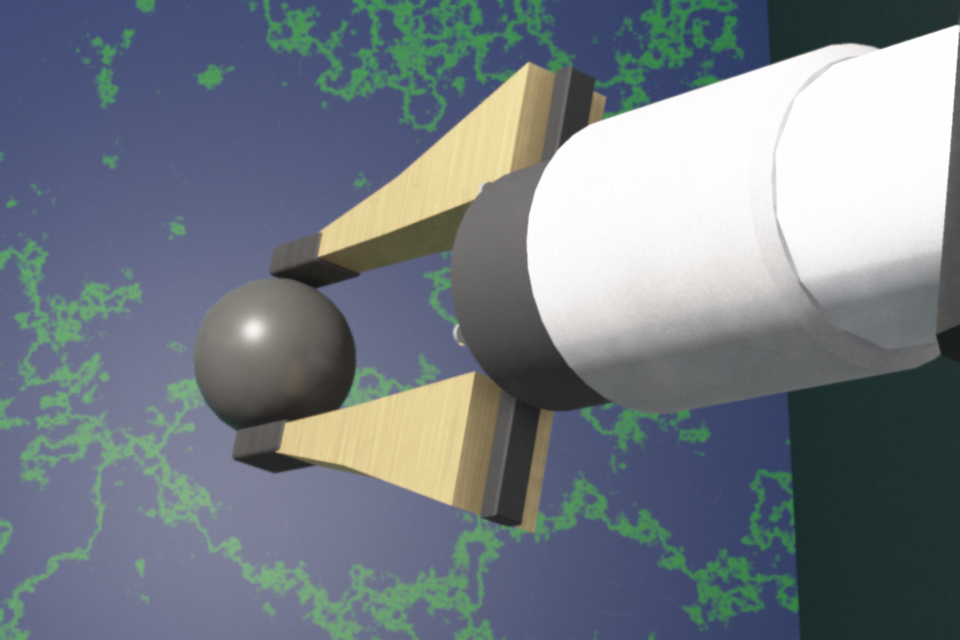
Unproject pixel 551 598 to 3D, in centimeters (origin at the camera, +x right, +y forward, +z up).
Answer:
(4.7, 177.9, -18.4)

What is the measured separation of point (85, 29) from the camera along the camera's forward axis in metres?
1.860

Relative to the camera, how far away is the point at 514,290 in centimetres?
57.9

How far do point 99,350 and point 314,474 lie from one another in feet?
0.553

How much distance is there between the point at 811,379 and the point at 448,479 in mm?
101

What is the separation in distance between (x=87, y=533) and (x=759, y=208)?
1326 mm

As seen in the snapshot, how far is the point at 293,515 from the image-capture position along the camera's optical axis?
1.791 m

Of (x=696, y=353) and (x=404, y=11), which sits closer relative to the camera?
(x=696, y=353)

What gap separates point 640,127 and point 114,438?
1.285m

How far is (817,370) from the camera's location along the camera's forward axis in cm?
52.9

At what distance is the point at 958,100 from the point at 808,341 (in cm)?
6.6

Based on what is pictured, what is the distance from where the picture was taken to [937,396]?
120.8cm

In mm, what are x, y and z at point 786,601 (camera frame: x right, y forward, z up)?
(202, 1777, -186)

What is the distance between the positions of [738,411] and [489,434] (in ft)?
3.966

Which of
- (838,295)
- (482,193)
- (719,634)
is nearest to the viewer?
(838,295)

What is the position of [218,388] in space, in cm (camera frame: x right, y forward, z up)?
(-6.7, 69.4, -1.8)

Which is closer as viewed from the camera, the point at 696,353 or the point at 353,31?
the point at 696,353

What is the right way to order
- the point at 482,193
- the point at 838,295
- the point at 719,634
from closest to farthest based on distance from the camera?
the point at 838,295 → the point at 482,193 → the point at 719,634

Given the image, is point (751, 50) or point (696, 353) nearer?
point (696, 353)

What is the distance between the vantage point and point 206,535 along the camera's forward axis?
5.868ft

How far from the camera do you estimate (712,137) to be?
20.70 inches

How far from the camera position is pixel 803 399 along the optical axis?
171.5cm

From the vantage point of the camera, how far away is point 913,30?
49.04 inches
